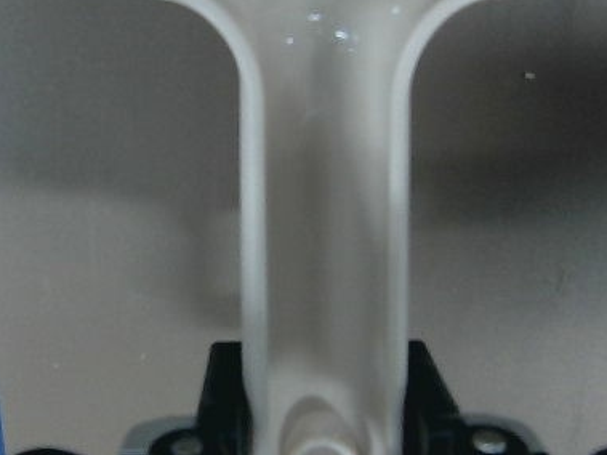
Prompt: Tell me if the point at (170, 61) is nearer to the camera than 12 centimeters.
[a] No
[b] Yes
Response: a

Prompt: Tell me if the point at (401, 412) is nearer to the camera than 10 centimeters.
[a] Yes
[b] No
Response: b

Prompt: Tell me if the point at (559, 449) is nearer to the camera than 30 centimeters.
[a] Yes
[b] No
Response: a

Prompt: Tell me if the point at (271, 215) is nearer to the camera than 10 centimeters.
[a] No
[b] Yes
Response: a

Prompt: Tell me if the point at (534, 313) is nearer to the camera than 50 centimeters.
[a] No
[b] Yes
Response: b

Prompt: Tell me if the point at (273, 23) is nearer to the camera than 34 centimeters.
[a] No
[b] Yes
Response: b

